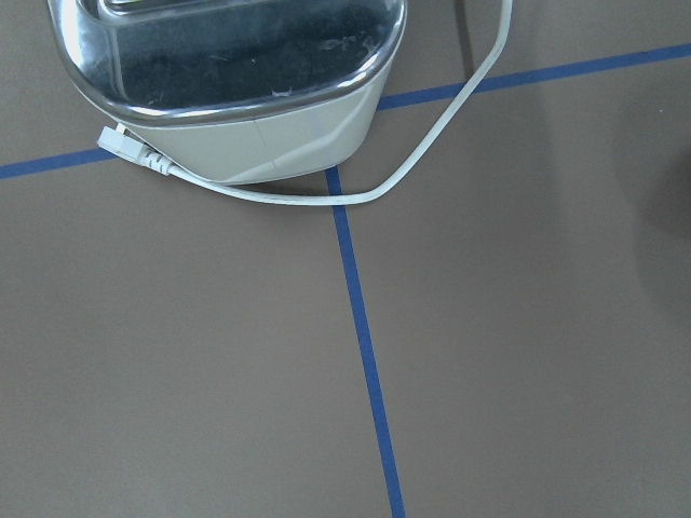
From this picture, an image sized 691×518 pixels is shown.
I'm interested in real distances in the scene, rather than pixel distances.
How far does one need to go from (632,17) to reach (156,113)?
393mm

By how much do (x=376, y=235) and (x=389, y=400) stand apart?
0.425 ft

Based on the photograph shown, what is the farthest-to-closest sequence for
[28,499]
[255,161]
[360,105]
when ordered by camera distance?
[28,499] > [255,161] > [360,105]

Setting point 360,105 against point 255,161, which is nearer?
point 360,105

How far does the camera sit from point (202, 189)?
0.387m

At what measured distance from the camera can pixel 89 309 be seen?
382 mm

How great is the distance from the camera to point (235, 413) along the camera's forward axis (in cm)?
38.6

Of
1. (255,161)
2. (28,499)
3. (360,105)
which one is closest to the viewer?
(360,105)

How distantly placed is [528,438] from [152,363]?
299 mm

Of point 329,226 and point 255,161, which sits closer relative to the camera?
point 255,161

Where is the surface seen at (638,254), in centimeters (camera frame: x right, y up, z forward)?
(23.6, 0.6, 40.3)

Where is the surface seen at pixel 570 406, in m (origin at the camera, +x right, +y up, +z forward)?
(0.179, -0.116, 0.398)

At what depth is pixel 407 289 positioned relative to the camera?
15.50 inches

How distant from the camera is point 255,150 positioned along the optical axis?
27.6 cm

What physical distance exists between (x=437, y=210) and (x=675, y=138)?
20.4 cm

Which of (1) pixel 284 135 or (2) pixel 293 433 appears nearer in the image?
(1) pixel 284 135

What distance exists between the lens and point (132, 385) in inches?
15.06

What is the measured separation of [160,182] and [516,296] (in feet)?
0.958

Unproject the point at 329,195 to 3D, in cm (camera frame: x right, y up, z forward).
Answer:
(-1.2, 5.1, 39.0)

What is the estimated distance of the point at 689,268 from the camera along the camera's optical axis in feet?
1.327

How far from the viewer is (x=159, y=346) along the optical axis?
0.384 m

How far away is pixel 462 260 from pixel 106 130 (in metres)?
0.284

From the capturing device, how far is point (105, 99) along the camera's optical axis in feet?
0.679
